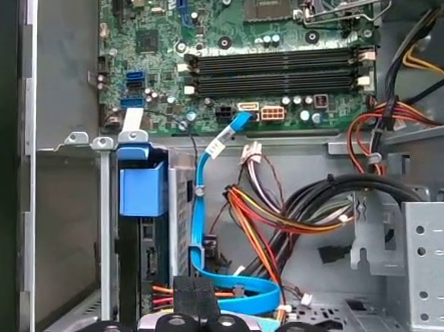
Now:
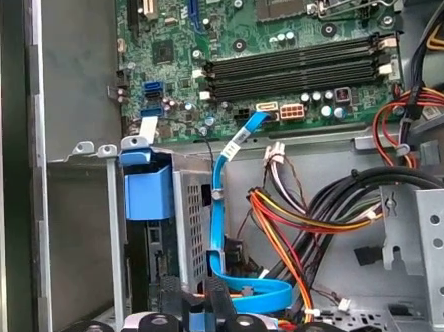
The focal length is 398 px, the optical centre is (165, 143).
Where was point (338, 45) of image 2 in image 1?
[320, 53]
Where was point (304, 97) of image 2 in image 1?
[285, 100]
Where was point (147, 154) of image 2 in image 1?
[146, 150]
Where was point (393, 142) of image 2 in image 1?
[364, 150]
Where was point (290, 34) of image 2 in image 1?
[275, 37]
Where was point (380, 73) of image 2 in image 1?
[358, 84]
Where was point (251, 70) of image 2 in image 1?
[235, 69]
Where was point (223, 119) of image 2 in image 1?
[203, 115]
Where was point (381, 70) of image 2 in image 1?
[360, 81]
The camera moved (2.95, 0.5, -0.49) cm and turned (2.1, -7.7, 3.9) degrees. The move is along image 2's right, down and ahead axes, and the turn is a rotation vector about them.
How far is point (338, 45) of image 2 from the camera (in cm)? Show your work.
Same point in image 1: (320, 53)
Lens distortion: small
With the camera's turn undone = (320, 53) rotated by (-2.1, 7.7, -3.9) degrees = (377, 50)
Disparity in x = 377 - 338 = 39 px
Pixels from centre = 377 - 165 = 212 px
Depth = (focal length · move right - pixels from centre · move ahead) / disparity = (398 · 2.95 - 212 · (-0.49)) / 39 = (1174.1 - (-103.88)) / 39 = 1277.98 / 39 = 32.8 cm
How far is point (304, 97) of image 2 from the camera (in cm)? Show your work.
Same point in image 1: (285, 100)
Lens distortion: small
With the camera's turn undone = (285, 100) rotated by (-2.1, 7.7, -3.9) degrees = (343, 103)
Disparity in x = 343 - 304 = 39 px
Pixels from centre = 343 - 165 = 178 px
Depth = (focal length · move right - pixels from centre · move ahead) / disparity = (398 · 2.95 - 178 · (-0.49)) / 39 = (1174.1 - (-87.22)) / 39 = 1261.32 / 39 = 32.3 cm
